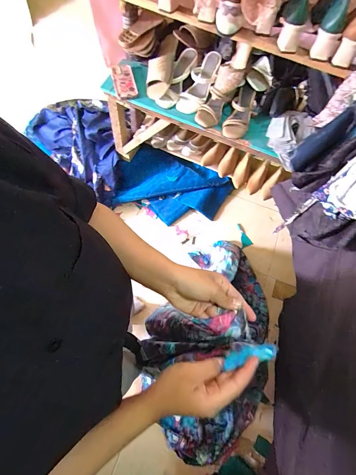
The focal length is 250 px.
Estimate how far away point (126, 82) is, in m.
0.941
